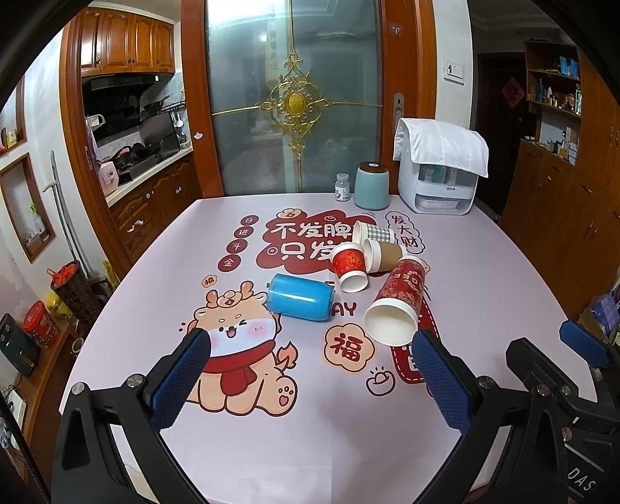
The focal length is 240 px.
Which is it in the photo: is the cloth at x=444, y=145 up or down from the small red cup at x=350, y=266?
Up.

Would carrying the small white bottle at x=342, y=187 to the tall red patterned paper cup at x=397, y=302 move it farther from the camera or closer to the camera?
Closer.

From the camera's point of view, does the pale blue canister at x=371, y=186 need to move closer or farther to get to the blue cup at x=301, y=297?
Closer.

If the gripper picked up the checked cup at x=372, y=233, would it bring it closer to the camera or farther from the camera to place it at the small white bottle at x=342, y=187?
Farther.

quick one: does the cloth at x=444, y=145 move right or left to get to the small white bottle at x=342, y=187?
Left.

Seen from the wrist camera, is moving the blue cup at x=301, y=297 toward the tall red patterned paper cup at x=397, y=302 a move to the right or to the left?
Right.

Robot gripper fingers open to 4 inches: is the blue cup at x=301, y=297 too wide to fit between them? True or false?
False.

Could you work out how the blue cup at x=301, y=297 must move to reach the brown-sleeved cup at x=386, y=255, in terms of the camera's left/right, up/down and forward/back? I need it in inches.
6.6 inches to the right, 2.8 inches up, 3.1 inches forward.

